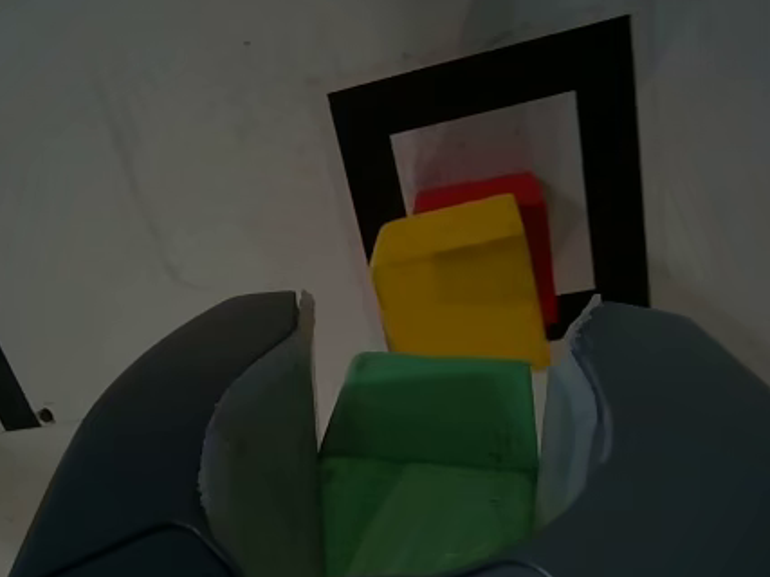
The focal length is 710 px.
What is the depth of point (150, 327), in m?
0.30
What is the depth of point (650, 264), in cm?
24.9
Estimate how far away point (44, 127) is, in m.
0.26
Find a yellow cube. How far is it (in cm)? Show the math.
Location: (453, 283)
Edges: (383, 312), (533, 278)
Size in the image = √((533 − 383)² + (312 − 278)²) = 154 px
True size ≈ 4.0 cm
Distance = focal length × true size / size in the image = 710 × 4.0 / 154 = 18.4 cm
